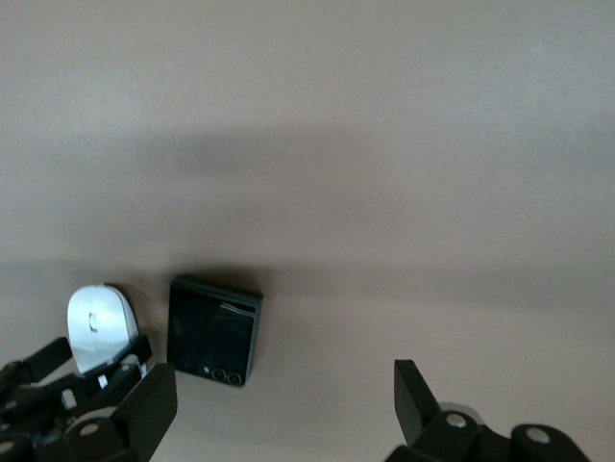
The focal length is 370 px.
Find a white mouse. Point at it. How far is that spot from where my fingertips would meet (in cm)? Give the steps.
Where the fingertips would meet: at (285, 368), depth ≈ 16.4 cm
White mouse: at (99, 317), depth ≈ 30.0 cm
Ahead = object depth - fingertip depth = 30.0 - 16.4 = 13.6 cm
Right of the fingertips ≈ -16.0 cm
Down from the fingertips ≈ 0.9 cm
Distance = sqrt(ahead^2 + right^2 + down^2) = sqrt(13.6^2 + (-16.0)^2 + 0.9^2) = 21.0 cm
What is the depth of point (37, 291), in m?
0.33
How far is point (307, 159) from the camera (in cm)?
25.6
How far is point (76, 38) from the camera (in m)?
0.26
